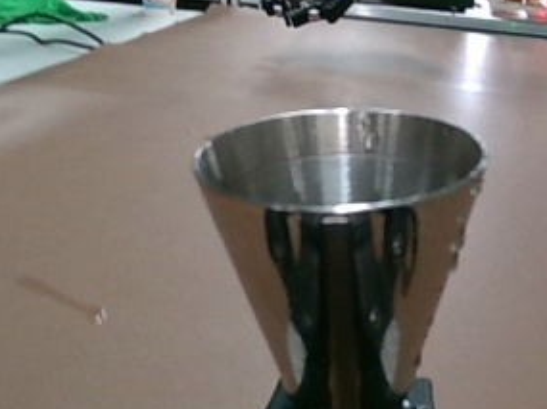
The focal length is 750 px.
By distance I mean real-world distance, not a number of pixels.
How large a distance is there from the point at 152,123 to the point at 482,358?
1.471ft

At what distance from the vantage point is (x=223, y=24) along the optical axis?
1.470 m

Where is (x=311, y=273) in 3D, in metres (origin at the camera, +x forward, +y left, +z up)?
(0.109, -0.006, -0.010)

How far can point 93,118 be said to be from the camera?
0.710 m

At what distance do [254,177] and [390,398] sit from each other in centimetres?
4.4

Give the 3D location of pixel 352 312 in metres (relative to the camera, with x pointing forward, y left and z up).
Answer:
(0.113, -0.012, -0.016)

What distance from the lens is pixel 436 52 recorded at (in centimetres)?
130.8

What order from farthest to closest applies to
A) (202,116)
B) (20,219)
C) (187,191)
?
(202,116)
(187,191)
(20,219)

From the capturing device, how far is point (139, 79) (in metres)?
0.890

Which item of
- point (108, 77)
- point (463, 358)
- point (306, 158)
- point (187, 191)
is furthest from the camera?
point (108, 77)

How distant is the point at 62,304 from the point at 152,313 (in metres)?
0.043

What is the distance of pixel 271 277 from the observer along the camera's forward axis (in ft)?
0.371

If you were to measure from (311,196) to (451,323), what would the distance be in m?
0.250

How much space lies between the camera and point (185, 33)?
51.24 inches

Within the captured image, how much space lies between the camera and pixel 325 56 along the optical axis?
1179 mm

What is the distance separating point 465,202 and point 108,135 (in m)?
0.573

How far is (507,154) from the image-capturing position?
0.677 metres

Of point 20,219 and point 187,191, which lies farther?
point 187,191

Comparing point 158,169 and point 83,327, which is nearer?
point 83,327

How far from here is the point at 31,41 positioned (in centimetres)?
115.3

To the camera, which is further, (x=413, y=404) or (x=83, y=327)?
(x=83, y=327)

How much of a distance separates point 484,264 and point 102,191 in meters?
0.258

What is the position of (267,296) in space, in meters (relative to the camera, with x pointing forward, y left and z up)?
(0.117, 0.001, -0.014)
